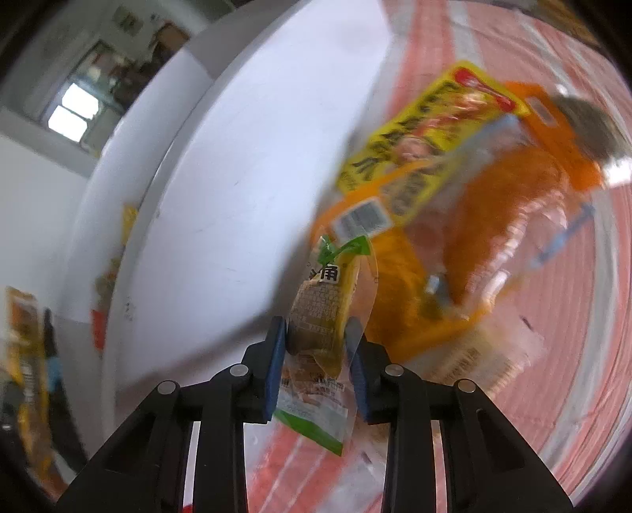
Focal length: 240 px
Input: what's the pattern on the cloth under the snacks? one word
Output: Striped
Input: Identify the one closer to the camera: the spot at <190, 72> or the small green-trimmed snack sachet near <322, 316>.
Output: The small green-trimmed snack sachet near <322, 316>
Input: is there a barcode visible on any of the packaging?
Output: Yes, there is.
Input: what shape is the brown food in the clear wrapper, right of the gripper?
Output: It's a rounded, elongated oval.
Input: Give the 3D distance separating the small green-trimmed snack sachet near <322, 316> and the spot at <190, 72>.
Output: Approximately 39.4 centimeters
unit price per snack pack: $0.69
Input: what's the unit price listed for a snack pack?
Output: The unit price is $0.69 per snack pack.
